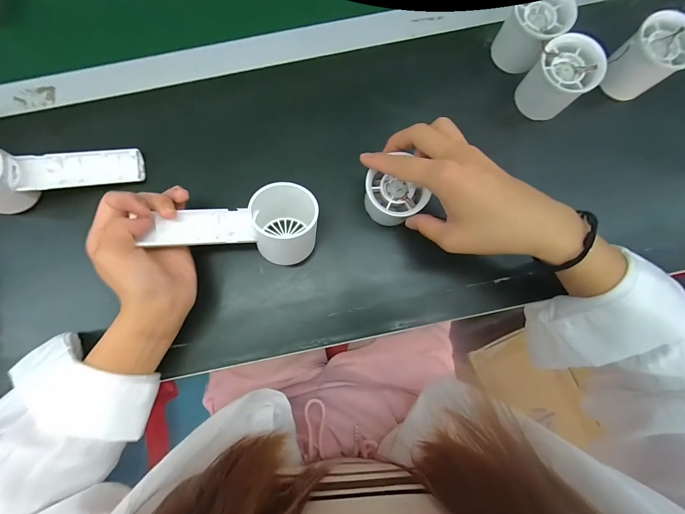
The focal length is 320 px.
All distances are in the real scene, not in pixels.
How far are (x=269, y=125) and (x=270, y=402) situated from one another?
12.00 inches

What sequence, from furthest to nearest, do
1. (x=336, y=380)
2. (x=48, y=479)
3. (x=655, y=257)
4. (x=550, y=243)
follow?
(x=336, y=380) → (x=655, y=257) → (x=48, y=479) → (x=550, y=243)

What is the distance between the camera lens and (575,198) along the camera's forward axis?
35.4cm

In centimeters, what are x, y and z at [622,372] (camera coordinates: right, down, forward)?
(22.2, 9.1, 25.0)

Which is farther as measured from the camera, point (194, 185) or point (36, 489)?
point (194, 185)

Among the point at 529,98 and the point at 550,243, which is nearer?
the point at 550,243

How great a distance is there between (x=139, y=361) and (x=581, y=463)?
1.083ft

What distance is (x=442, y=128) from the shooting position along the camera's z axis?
24.4 centimetres

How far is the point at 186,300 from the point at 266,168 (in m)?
0.161

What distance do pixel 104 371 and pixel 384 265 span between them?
259 millimetres

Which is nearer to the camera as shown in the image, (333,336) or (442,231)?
(442,231)

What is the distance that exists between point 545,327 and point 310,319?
8.36 inches

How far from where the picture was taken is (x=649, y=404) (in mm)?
231

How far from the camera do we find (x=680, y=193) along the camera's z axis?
0.309 meters

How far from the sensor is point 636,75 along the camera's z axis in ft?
0.987

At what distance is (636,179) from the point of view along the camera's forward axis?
32.3cm

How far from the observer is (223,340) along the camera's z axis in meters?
0.308

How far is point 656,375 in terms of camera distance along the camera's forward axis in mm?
232

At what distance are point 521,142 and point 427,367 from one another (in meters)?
0.314

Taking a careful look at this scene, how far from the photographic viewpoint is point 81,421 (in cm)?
24.3

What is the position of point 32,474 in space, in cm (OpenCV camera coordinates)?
(-22.6, 15.8, 23.0)

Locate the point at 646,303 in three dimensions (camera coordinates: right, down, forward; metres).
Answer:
(0.215, 0.033, 0.223)

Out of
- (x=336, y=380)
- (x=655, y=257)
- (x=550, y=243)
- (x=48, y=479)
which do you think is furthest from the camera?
(x=336, y=380)
